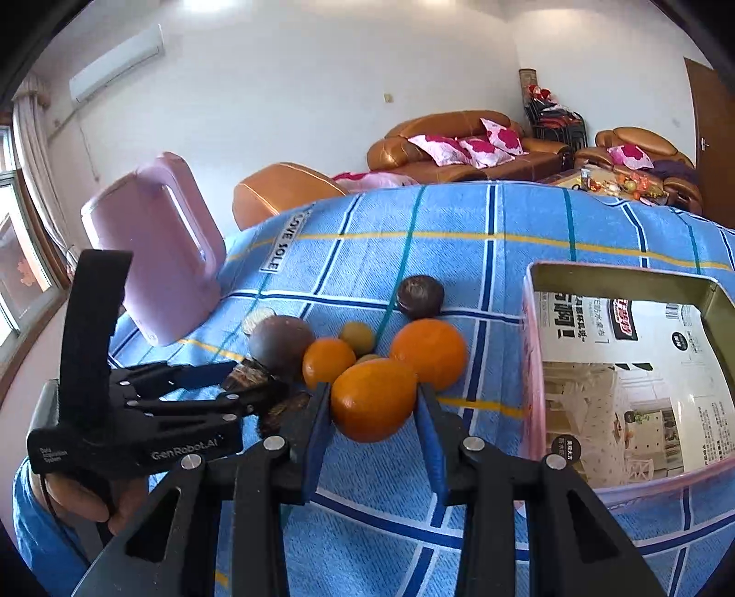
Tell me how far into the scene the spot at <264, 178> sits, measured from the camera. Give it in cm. about 104.5 cm
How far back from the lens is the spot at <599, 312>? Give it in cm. about 16.0 cm
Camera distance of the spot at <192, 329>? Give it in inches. about 12.0 in
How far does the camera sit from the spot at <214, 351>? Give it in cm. about 25.2 cm
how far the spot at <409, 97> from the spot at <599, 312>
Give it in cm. about 281.7 cm
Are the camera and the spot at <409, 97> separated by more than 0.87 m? yes
